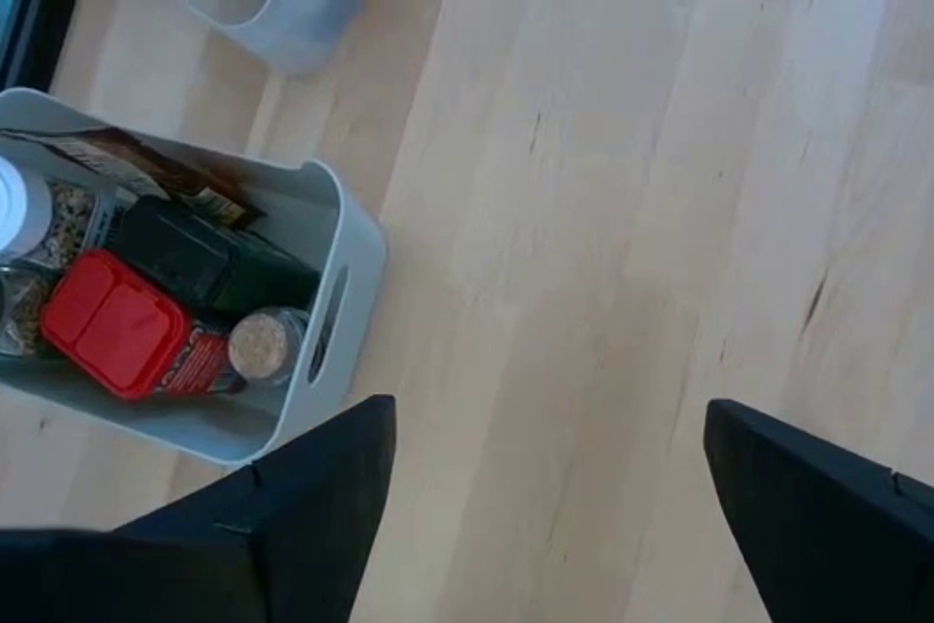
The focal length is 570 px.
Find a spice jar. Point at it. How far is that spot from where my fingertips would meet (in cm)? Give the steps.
Where the fingertips would meet: pixel (548, 422), depth ≈ 11.0 cm
Spice jar: pixel (11, 213), depth ≈ 23.4 cm
Ahead = object depth - fingertip depth = 23.4 - 11.0 = 12.4 cm
Right of the fingertips ≈ -21.2 cm
Down from the fingertips ≈ -6.4 cm
Straight-line distance = √(ahead² + right² + down²) = √(12.4² + (-21.2)² + (-6.4)²) = 25.4 cm
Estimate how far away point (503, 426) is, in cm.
30.8
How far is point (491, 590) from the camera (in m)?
0.302
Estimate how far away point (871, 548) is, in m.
0.065
